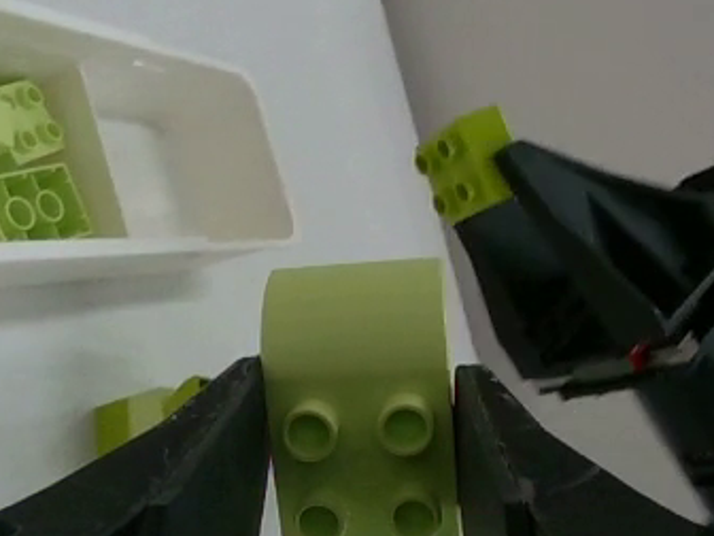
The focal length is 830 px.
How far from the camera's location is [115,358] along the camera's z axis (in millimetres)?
383

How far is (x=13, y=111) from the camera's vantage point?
339 mm

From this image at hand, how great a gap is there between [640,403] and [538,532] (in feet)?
0.863

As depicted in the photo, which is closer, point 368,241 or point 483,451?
point 483,451

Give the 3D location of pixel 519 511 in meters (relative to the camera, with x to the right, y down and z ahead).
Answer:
(0.016, 0.024, 0.081)

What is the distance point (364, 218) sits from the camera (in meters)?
0.670

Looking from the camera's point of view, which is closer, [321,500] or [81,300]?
[321,500]

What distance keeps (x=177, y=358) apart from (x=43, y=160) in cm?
11.7

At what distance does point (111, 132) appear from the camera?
1.397 ft

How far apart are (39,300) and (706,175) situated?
305 millimetres

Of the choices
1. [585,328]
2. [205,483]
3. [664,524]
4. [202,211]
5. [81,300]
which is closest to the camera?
[664,524]

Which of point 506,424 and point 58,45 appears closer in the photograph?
point 506,424

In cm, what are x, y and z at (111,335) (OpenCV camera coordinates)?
(-11.1, 3.1, 38.5)

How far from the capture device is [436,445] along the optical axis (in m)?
0.138

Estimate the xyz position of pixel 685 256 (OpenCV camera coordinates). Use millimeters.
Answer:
(120, -4, 296)

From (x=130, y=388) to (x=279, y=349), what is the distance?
0.867 feet

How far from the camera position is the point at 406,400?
13.4cm

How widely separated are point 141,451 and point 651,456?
2.440 feet

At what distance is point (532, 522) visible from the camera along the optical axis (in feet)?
0.253

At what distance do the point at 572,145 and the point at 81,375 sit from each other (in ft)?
1.929

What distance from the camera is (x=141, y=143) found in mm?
443

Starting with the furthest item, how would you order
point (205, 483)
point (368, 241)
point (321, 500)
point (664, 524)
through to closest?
point (368, 241) > point (321, 500) > point (205, 483) > point (664, 524)

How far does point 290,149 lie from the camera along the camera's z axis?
1.949ft
